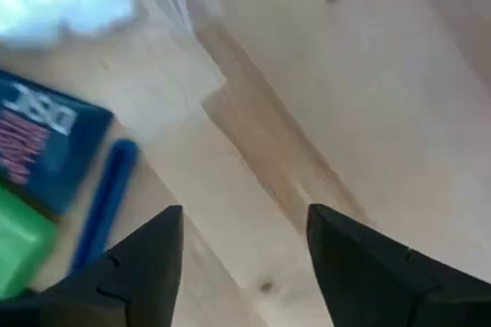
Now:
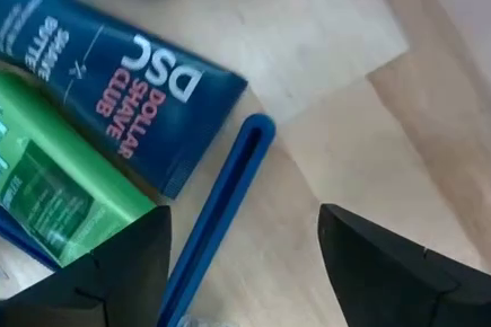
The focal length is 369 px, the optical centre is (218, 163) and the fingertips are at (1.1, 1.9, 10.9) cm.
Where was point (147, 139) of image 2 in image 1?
[36, 166]
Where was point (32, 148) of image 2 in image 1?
out of view
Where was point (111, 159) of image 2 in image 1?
[6, 186]
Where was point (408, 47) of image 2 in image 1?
[225, 82]
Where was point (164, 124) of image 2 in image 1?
[49, 154]
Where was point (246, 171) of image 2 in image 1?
[117, 184]
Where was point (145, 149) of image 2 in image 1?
[35, 175]
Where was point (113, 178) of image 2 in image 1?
[10, 202]
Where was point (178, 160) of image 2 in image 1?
[66, 181]
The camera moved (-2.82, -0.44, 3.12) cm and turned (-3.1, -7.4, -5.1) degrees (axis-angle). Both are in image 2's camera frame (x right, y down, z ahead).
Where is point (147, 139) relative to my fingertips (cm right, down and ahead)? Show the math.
Match in image 1: (36, 166)
Lens distortion: small
With the camera's turn undone = (36, 166) rotated by (3.1, 7.4, 5.1) degrees = (93, 133)
Disparity in x = 93 − 147 = -54 px
Pixels from centre = 93 − 218 = -125 px
Depth = (focal length × move right − pixels from centre × move ahead) ÷ disparity = (369 × (-2.82) − (-125) × 3.12) ÷ (-54) = (-1040.58 − (-390)) ÷ (-54) = -650.58 ÷ (-54) = 12.0 cm
Right of the camera = (x − centre x) × depth ÷ focal length = (147 − 218) × 12.0 ÷ 369 = -2.3 cm
Down from the camera = (y − centre y) × depth ÷ focal length = (139 − 163) × 12.0 ÷ 369 = -0.8 cm
From the fingertips = (right, down, depth) − fingertips = (-2.3, -0.8, 12.0) − (1.1, 1.9, 10.9) = (-3.4, -2.7, 1.1) cm
Between the fingers? no
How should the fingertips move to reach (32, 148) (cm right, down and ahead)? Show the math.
Match in image 1: out of view, so can't triangulate
Depth by eye ≈ 11.2 cm
Right of the camera = (x − centre x) × depth ÷ focal length = (32 − 218) × 11.2 ÷ 369 = -5.6 cm
Down from the camera = (y − centre y) × depth ÷ focal length = (148 − 163) × 11.2 ÷ 369 = -0.5 cm
From the fingertips = (right, down, depth) − fingertips = (-5.6, -0.5, 11.2) − (1.1, 1.9, 10.9) = (-6.7, -2.4, 0.3) cm
Between the fingers? no
